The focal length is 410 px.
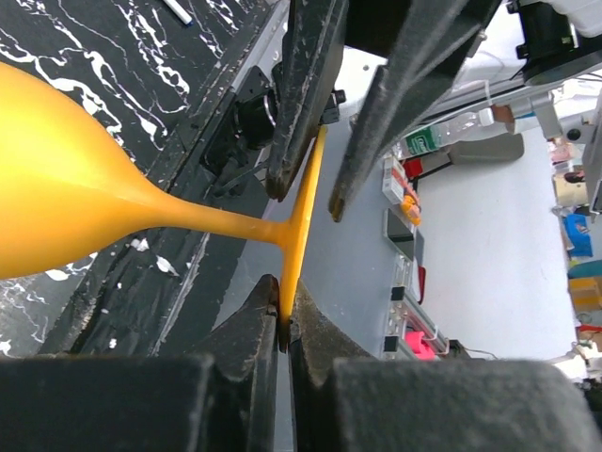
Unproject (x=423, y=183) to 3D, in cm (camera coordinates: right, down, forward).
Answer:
(90.0, -31.4, 301.7)

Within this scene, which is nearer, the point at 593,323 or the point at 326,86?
the point at 326,86

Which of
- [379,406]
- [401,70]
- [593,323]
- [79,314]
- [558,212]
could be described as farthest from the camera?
[558,212]

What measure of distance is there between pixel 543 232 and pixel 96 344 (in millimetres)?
2573

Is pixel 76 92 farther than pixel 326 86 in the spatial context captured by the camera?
Yes

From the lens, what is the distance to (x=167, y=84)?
0.453m

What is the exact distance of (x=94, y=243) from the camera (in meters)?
0.133

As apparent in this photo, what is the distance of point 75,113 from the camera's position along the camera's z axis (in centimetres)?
13.1

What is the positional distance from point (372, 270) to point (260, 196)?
32.4 centimetres

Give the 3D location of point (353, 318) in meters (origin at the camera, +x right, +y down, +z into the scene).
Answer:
(0.088, 0.157, 0.690)

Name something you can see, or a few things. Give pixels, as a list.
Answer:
- yellow wine glass (8, 179)

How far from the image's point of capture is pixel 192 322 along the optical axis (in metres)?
0.420

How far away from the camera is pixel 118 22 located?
0.414 m

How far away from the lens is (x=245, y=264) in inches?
19.75

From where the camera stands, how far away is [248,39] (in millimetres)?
594

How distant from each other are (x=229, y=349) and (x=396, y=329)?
77.6cm

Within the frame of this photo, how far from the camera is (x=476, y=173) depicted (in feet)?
9.223

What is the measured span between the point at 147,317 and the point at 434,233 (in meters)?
2.601
